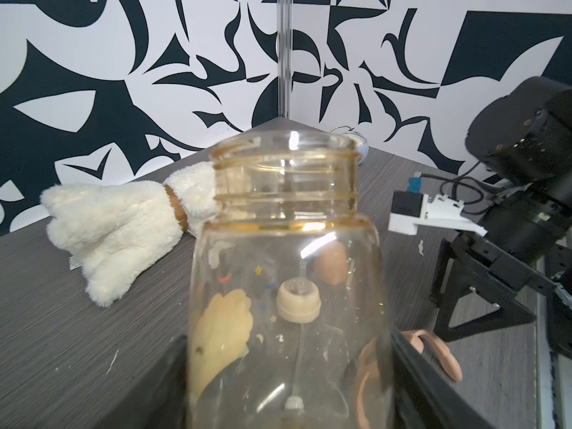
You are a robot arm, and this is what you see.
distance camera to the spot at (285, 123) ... 80.1 centimetres.
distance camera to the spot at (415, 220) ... 25.6 centimetres.
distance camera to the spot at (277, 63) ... 80.0 centimetres.
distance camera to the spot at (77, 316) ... 30.8 centimetres.
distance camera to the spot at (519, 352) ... 28.6 centimetres.
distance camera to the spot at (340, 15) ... 63.6 centimetres.
